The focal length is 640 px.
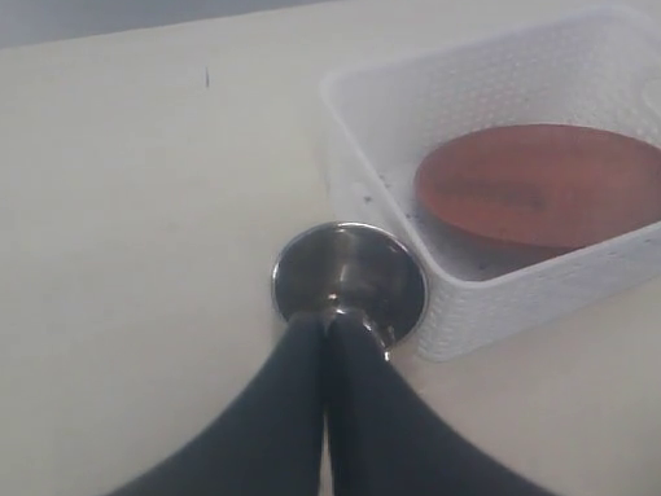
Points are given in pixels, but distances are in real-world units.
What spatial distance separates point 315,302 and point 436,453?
23.7 centimetres

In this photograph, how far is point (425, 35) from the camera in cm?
53.8

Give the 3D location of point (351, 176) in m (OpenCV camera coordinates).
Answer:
(0.011, -0.038, 0.336)

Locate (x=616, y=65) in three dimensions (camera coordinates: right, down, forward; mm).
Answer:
(187, -120, 413)

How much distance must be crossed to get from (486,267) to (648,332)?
0.311 ft

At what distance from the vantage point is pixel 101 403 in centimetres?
33.2

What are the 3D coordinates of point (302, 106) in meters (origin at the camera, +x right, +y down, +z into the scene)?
(-0.021, -0.108, 0.479)

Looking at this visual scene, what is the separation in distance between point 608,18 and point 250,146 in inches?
9.84

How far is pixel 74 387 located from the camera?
1.102 ft

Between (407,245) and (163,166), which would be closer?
(407,245)

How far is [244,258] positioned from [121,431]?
0.119 meters

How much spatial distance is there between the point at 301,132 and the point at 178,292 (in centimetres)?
15.6

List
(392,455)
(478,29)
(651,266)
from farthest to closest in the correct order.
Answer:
1. (478,29)
2. (651,266)
3. (392,455)

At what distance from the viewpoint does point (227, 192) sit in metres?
0.423

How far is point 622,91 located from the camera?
41.6cm

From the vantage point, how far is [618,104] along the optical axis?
1.383 feet

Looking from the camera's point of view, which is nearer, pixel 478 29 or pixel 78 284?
pixel 78 284

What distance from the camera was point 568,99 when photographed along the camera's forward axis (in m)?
0.440

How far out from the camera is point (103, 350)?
0.349 meters

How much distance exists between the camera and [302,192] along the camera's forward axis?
0.426 metres

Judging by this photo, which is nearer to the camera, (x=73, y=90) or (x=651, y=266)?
(x=651, y=266)

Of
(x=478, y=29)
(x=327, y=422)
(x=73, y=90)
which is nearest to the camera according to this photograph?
(x=327, y=422)

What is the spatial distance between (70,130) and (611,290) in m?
0.371
